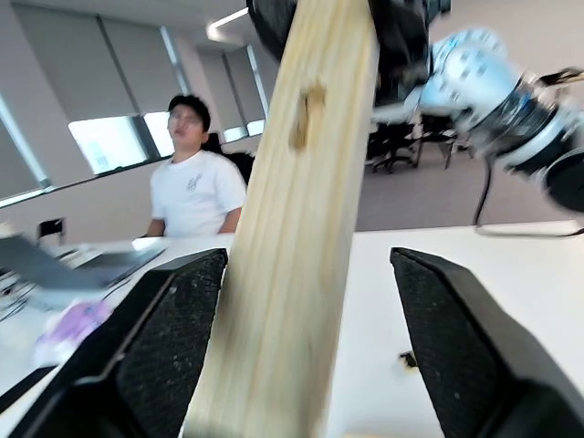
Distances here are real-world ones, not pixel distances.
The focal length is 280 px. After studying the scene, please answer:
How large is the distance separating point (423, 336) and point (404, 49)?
16.5 cm

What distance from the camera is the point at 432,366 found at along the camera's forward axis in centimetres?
7.1

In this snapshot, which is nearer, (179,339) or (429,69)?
(179,339)

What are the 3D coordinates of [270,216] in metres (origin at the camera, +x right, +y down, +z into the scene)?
(-0.012, -0.007, 0.101)

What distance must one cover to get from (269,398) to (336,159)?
0.269ft

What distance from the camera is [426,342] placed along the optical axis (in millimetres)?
74

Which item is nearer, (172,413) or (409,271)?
(172,413)

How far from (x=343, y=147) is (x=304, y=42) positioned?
64 millimetres

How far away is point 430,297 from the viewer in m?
0.073

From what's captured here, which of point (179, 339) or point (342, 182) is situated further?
point (342, 182)

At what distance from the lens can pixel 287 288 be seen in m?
0.090

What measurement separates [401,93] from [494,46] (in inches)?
3.30

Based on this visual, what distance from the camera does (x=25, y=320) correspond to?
717 mm

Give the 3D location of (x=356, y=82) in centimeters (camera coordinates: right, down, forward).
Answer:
(2.2, -6.4, 11.5)

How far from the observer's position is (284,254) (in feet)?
0.308

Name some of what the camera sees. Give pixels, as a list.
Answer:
- laptop (55, 260)

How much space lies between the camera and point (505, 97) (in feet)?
0.693

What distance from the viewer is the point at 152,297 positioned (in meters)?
0.061
